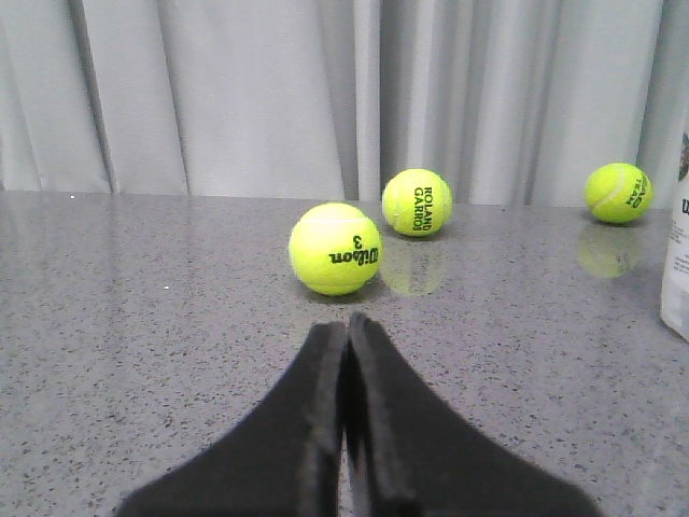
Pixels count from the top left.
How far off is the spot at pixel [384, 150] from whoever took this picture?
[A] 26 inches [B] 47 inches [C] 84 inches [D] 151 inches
A

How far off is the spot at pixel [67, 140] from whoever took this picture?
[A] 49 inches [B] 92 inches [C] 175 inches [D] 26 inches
D

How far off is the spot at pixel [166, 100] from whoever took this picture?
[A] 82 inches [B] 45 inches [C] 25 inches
C

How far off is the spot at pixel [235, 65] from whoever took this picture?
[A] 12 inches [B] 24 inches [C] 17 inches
B

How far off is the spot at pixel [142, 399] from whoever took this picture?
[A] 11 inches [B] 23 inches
A

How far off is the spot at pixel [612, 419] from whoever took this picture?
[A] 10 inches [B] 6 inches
A

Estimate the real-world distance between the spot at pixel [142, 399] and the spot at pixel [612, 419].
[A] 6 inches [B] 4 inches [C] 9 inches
C

